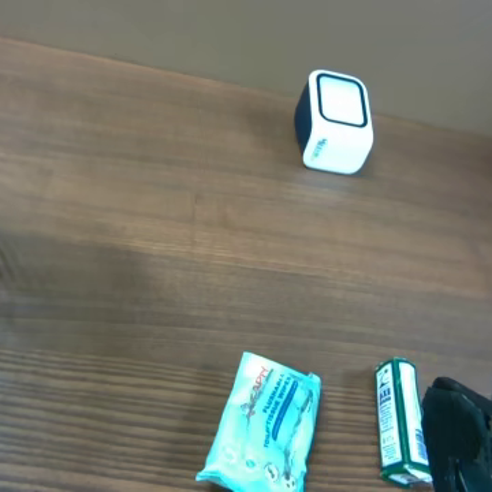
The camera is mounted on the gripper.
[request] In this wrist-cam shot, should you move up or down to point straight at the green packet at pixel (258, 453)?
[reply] Down
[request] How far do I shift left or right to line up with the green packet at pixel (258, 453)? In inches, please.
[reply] Right 1.7 inches
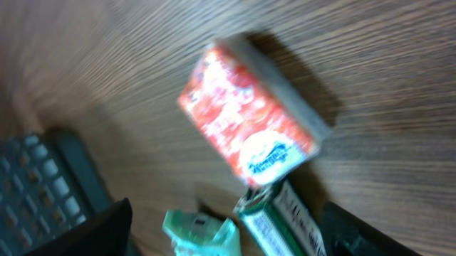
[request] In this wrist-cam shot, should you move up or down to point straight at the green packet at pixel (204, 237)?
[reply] Down
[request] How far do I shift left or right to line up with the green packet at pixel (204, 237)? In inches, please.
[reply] Left 0.7 inches
